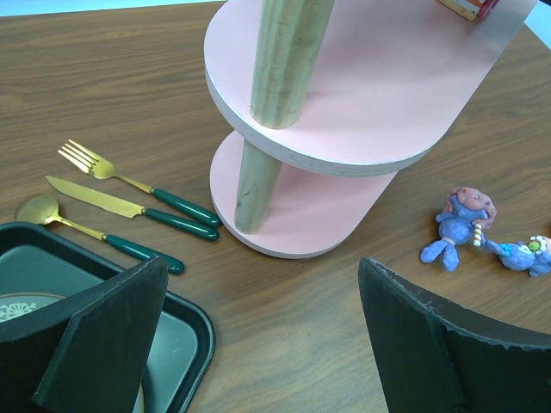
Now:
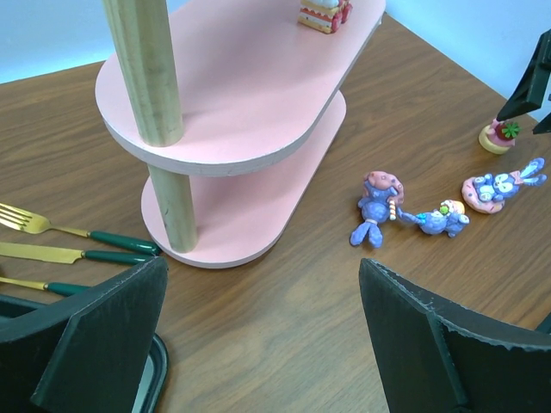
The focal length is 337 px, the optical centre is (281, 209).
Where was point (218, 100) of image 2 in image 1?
[339, 82]
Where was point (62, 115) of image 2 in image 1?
[141, 56]
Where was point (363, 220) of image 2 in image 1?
[439, 237]
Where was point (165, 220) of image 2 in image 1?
[241, 200]
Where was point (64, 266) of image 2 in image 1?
[123, 219]
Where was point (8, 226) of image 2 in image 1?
[75, 166]
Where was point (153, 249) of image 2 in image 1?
[214, 221]
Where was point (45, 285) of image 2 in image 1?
[103, 235]
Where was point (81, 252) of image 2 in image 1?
[141, 208]
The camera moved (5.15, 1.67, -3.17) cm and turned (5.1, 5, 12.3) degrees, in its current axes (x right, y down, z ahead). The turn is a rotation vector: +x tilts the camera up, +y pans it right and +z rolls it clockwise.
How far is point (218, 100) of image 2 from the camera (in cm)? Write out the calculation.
In image 1: (339, 82)
Lens distortion: small
Without the rotation = (339, 82) rotated by (-5.1, -5, -12.3) degrees = (284, 110)
Shift in x = 284 - 218 = 66 px
Pixels from centre = 284 - 281 = 3 px
Depth = (focal length * move right - pixels from centre * move ahead) / shift = (337 * 5.15 - 3 * (-3.17)) / 66 = (1735.55 - (-9.51)) / 66 = 1745.06 / 66 = 26.4 cm
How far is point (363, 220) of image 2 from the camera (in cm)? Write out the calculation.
In image 1: (439, 237)
Lens distortion: small
Without the rotation = (439, 237) rotated by (-5.1, -5, -12.3) degrees = (411, 235)
Shift in x = 411 - 363 = 48 px
Pixels from centre = 411 - 281 = 130 px
Depth = (focal length * move right - pixels from centre * move ahead) / shift = (337 * 5.15 - 130 * (-3.17)) / 48 = (1735.55 - (-412.1)) / 48 = 2147.65 / 48 = 44.7 cm
